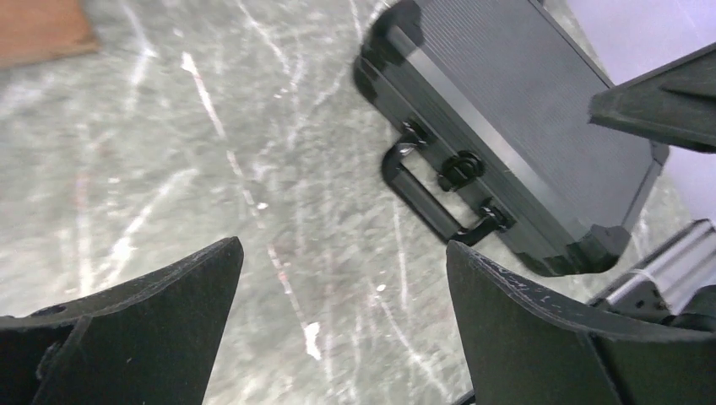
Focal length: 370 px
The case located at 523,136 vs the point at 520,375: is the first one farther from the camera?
yes
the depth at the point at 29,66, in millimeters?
318
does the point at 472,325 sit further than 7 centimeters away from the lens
yes
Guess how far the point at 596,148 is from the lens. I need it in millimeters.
380
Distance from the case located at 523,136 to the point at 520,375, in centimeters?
31.4
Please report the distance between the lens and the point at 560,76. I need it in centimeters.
39.2
